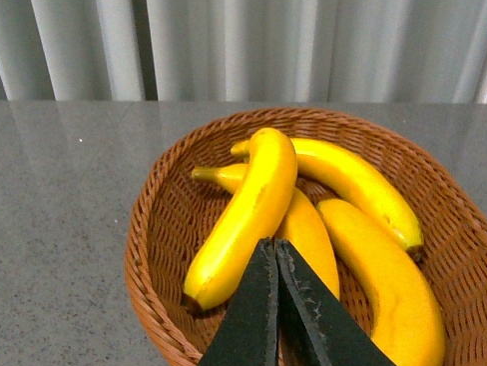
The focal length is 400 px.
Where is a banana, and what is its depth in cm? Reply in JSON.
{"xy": [407, 333], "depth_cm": 22.2}
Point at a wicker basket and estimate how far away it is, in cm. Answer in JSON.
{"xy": [473, 273], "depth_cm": 26.6}
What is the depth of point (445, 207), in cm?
31.5
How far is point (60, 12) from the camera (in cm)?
61.0
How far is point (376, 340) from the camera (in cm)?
22.5
